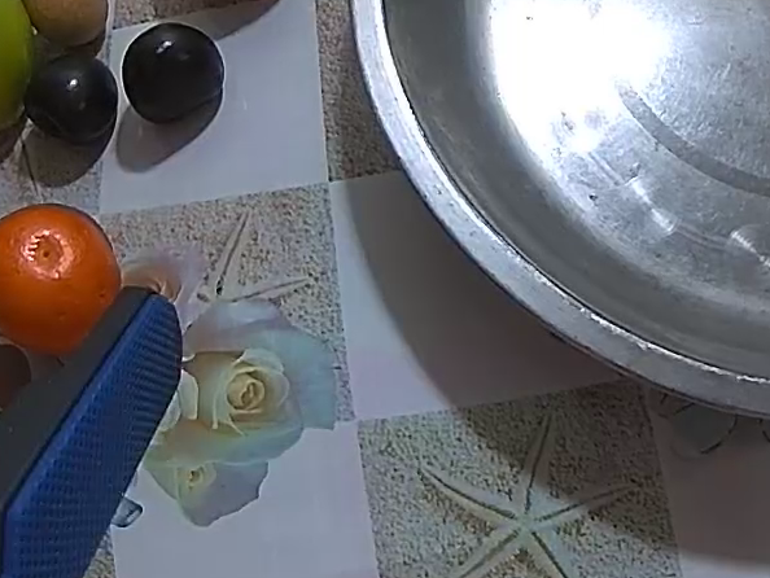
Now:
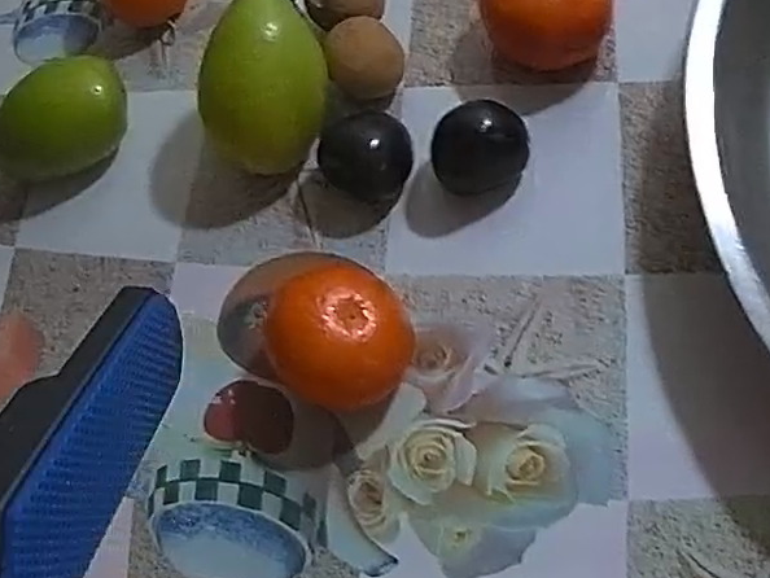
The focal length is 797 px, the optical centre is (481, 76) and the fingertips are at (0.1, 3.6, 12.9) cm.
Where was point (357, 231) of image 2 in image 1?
[74, 177]
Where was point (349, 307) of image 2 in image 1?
[44, 245]
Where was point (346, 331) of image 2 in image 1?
[44, 269]
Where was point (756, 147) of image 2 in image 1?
[454, 33]
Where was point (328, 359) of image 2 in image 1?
[31, 301]
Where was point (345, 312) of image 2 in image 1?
[40, 250]
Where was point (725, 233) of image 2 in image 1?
[402, 126]
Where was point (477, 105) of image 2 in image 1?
[159, 29]
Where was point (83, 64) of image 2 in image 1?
out of view
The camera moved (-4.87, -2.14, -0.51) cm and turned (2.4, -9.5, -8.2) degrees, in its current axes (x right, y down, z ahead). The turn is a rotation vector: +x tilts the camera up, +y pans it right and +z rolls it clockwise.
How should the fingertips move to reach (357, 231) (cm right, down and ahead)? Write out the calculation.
In image 1: (74, 177)
Lens distortion: too large to triangulate
Estimated depth ≈ 22.5 cm
Right of the camera ≈ -3.6 cm
Down from the camera ≈ 4.5 cm
Offset = (right, down, depth) - fingertips = (-3.6, 4.5, 22.5) - (0.1, 3.6, 12.9) = (-3.7, 0.9, 9.6) cm
Between the fingers? no
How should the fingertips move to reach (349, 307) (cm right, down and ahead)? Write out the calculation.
In image 1: (44, 245)
Lens distortion: too large to triangulate
Estimated depth ≈ 18.3 cm
Right of the camera ≈ -3.2 cm
Down from the camera ≈ 5.5 cm
Offset = (right, down, depth) - fingertips = (-3.2, 5.5, 18.3) - (0.1, 3.6, 12.9) = (-3.3, 1.9, 5.4) cm
Between the fingers? no
